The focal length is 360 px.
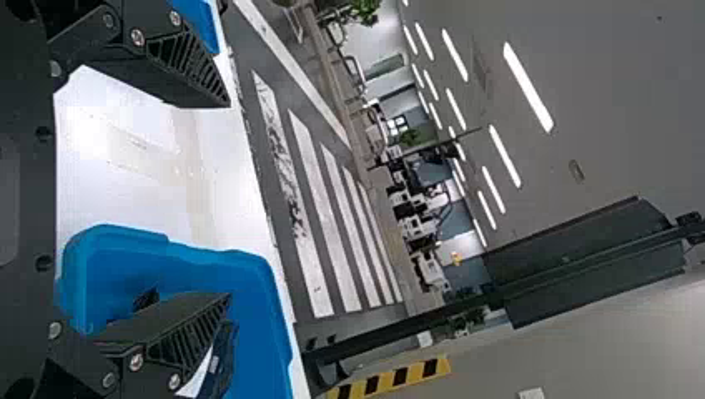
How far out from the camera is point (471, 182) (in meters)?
8.19

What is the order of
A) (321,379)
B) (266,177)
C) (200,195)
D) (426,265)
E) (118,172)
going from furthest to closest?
1. (426,265)
2. (266,177)
3. (321,379)
4. (200,195)
5. (118,172)

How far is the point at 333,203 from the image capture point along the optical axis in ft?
14.04

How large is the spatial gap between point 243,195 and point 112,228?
0.36 m

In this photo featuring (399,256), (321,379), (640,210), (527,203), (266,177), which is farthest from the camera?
(399,256)

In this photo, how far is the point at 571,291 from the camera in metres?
1.49

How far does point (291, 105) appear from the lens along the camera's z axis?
166.36 inches

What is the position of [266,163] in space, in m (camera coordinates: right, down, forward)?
(-0.708, -0.265, 2.803)

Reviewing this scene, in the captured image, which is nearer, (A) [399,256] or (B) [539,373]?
(B) [539,373]

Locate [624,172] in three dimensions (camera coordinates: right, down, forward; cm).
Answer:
(235.4, -22.8, 316.7)

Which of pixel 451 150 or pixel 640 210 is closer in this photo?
pixel 640 210

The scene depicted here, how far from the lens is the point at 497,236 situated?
8.46 metres

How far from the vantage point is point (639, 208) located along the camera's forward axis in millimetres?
1498

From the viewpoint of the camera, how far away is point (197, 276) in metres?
0.35

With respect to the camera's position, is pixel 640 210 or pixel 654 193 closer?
pixel 640 210

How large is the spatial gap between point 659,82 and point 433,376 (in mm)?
2428

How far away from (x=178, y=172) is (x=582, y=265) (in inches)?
59.33

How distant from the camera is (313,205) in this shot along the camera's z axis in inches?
139.56

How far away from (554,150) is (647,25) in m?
2.27

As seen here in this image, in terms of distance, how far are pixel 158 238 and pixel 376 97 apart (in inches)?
304.71

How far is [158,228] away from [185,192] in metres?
0.08

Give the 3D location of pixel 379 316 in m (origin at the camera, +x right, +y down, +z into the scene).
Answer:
(0.265, 1.448, 4.391)

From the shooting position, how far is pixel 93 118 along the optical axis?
0.36 m
